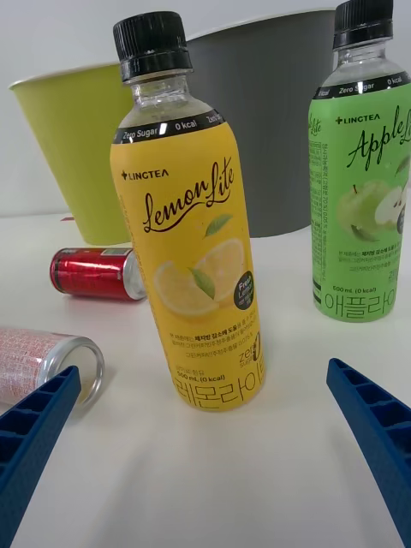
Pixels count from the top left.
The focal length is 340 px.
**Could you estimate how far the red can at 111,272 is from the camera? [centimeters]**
Depth: 33.0 cm.

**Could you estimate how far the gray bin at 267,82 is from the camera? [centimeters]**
Depth: 34.0 cm.

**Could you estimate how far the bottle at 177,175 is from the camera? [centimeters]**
Depth: 14.0 cm.

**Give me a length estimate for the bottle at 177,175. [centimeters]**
20.3 cm.

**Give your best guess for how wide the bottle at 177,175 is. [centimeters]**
5.7 cm, roughly.

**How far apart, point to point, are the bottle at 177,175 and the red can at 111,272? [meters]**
They're about 0.210 m apart.

